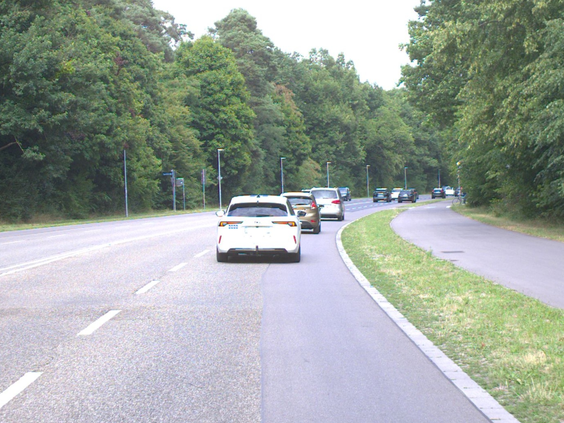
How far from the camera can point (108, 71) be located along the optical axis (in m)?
70.7

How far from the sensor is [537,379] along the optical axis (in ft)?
36.0

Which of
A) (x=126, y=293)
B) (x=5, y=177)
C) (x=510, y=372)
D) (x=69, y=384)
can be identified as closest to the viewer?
(x=69, y=384)

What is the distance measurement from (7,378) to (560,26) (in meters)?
32.8

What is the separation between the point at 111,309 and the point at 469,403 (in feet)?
27.3

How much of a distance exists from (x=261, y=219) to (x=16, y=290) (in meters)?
8.28

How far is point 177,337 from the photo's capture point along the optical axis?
14246 millimetres

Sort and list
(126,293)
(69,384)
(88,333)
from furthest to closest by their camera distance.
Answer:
(126,293) → (88,333) → (69,384)

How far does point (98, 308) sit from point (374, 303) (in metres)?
3.83

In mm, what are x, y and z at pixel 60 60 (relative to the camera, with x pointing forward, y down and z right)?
(67611, -7255, -10717)

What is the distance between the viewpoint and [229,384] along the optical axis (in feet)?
35.7

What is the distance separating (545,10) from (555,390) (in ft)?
122

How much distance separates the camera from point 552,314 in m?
16.1

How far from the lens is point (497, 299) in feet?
61.9

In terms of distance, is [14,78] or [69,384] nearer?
[69,384]

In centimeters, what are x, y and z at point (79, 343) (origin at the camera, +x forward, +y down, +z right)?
(1357, 127, -196)

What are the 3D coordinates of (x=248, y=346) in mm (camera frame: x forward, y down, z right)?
(13391, 1280, -325)

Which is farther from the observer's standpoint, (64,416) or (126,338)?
(126,338)

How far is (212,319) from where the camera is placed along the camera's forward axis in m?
16.3

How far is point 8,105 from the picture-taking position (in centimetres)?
6904

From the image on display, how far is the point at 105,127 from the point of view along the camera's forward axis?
246 feet

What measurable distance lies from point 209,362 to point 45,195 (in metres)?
64.1

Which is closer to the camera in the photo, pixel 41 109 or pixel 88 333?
pixel 88 333
